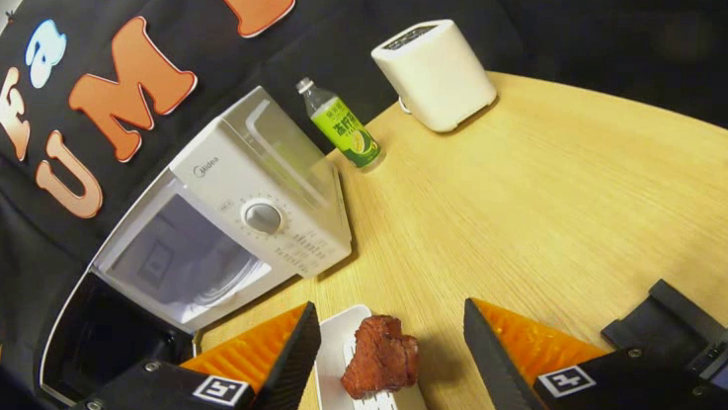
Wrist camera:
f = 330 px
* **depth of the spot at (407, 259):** 0.343 m
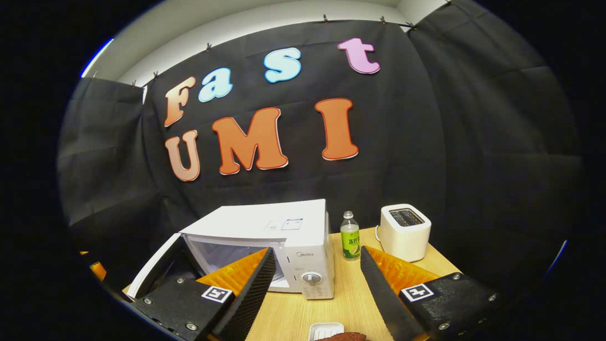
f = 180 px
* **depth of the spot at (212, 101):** 0.815 m
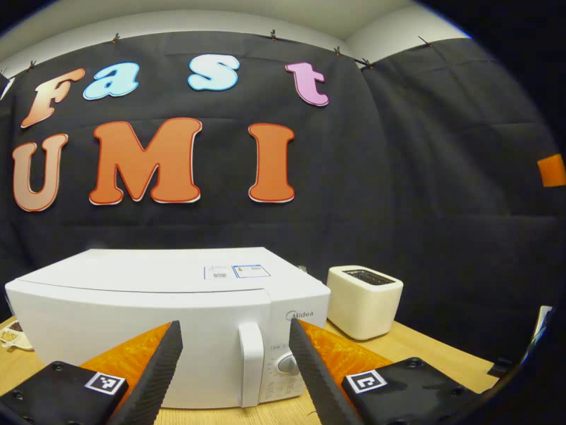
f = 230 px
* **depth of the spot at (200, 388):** 0.181 m
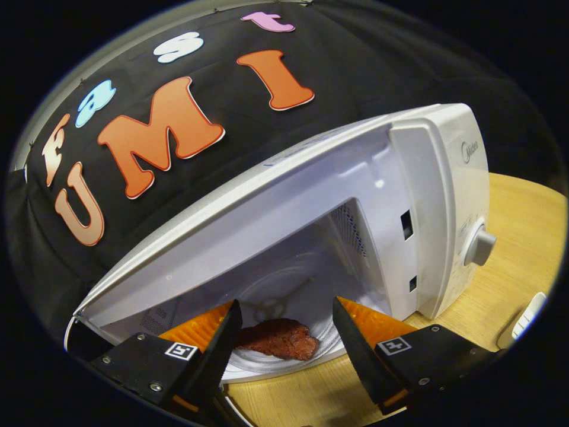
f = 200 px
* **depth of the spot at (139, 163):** 0.421 m
